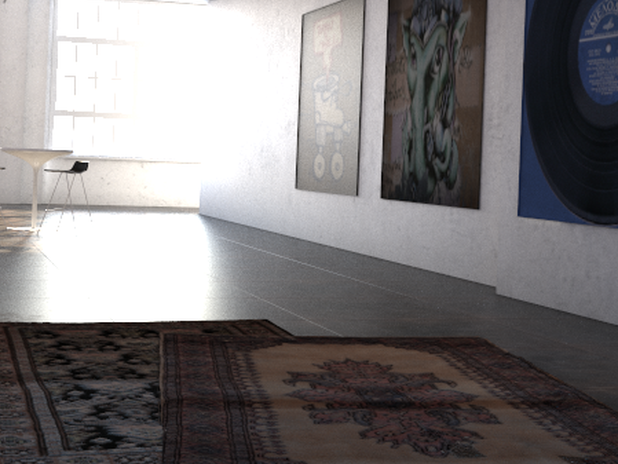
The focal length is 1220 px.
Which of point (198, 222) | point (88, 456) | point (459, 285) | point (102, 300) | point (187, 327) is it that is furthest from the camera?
point (198, 222)

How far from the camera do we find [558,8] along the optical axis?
803 cm

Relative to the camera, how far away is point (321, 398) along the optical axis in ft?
15.0

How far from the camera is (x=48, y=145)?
2193 centimetres

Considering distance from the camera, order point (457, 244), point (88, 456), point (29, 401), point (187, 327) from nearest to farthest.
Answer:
point (88, 456)
point (29, 401)
point (187, 327)
point (457, 244)

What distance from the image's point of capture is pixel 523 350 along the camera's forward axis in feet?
20.2

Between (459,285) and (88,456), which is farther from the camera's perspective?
(459,285)

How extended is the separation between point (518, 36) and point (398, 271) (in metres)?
2.64

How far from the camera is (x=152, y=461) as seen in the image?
3.64 meters

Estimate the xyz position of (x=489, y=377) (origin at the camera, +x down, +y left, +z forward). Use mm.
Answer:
(618, -768, 5196)

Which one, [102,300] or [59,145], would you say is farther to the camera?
[59,145]

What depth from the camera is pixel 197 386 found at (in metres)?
4.78

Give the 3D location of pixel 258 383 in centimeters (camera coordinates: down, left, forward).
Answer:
(59, 20, 487)

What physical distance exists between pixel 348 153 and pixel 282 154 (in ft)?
8.57

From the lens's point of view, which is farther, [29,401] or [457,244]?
[457,244]

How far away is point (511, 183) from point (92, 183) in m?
14.4

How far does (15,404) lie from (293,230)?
10.5 meters

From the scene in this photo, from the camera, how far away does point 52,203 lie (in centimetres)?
2192

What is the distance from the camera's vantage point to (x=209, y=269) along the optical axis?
10.1 meters

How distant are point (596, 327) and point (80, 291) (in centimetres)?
337

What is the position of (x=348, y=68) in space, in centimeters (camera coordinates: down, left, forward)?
(-175, -42, 1291)

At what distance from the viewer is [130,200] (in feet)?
73.2

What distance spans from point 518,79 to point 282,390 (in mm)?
4516
